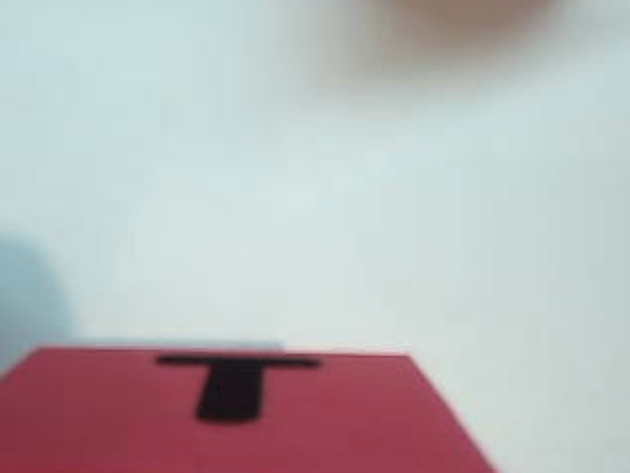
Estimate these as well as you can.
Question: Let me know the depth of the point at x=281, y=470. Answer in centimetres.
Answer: 7.5 centimetres.

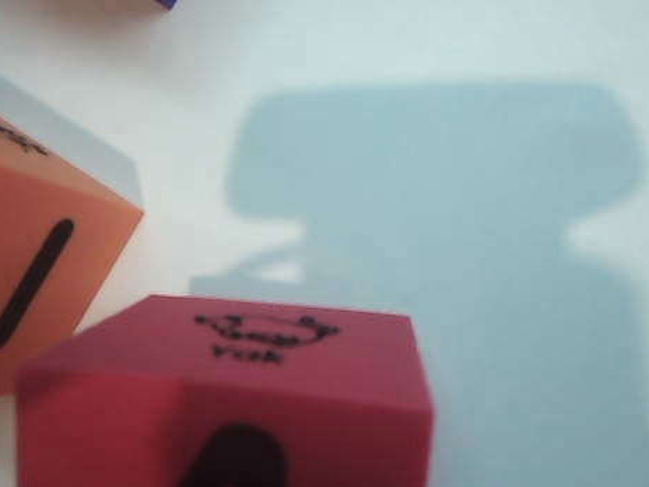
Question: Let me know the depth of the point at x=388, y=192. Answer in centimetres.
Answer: 14.0 centimetres.

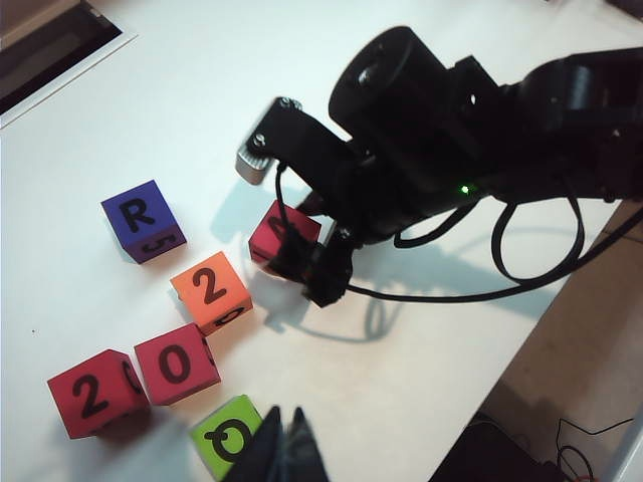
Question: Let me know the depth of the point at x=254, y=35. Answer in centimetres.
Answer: 55.5 centimetres.

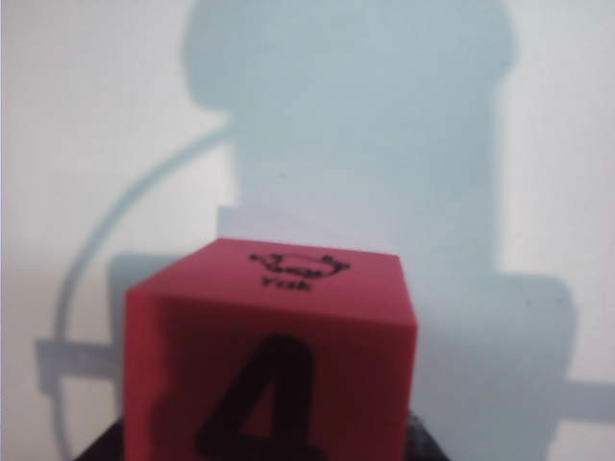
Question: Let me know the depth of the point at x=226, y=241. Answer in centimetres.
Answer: 12.1 centimetres.

